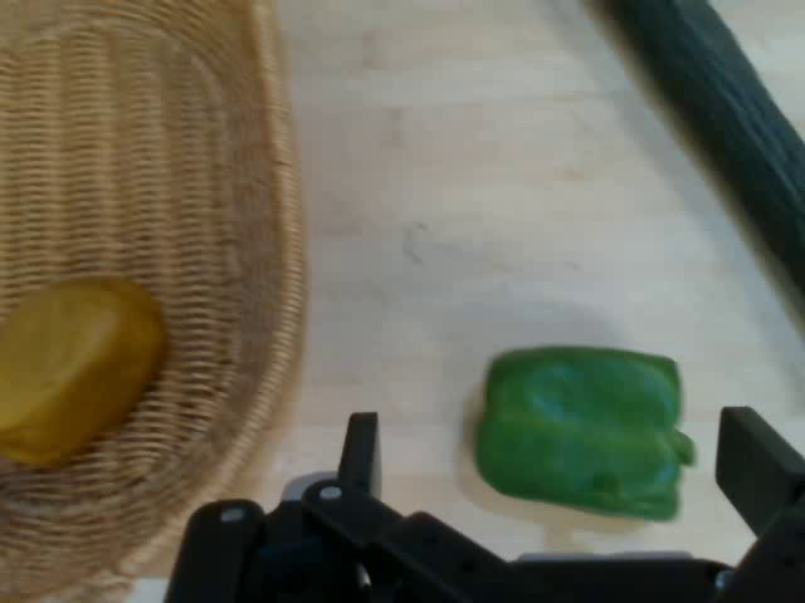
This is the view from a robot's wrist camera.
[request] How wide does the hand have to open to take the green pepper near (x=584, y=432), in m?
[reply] My estimate is 0.08 meters.
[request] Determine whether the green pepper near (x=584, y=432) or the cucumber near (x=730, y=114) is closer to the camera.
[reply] The green pepper is nearer.
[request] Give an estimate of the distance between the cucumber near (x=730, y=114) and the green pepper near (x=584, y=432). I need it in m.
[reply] Looks like 0.17 meters.
